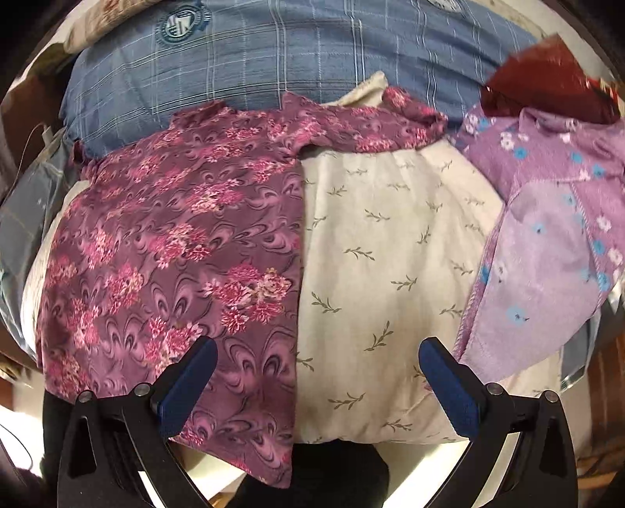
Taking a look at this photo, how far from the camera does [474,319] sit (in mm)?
168

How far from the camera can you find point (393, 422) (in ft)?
0.509

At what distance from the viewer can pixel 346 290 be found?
0.645ft

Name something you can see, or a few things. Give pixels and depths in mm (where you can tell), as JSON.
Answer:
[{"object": "lilac flowered garment", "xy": [547, 235]}, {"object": "small maroon floral garment", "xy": [176, 242], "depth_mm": 206}, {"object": "cream leaf-print pillow", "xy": [387, 254], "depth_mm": 214}, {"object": "blue plaid blanket", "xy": [293, 59], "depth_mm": 364}]

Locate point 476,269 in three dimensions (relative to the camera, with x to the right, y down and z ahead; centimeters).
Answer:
(16.3, 0.5, 20.1)

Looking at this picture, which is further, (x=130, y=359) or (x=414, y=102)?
(x=414, y=102)

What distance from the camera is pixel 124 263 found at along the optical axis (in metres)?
0.196

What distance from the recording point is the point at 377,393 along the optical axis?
162 millimetres

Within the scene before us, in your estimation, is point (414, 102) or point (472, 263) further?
point (414, 102)

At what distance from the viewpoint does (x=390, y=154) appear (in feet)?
0.994

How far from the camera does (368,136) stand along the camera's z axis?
0.324m

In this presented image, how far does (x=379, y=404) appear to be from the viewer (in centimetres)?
15.9

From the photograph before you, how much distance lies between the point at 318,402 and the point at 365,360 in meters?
0.048

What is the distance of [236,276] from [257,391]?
3.70 inches

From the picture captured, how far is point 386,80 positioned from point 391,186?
0.289 m

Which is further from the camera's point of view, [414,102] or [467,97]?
[467,97]

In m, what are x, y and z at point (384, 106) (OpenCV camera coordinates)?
(0.135, -0.301, 0.370)

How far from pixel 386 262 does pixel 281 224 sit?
0.103m
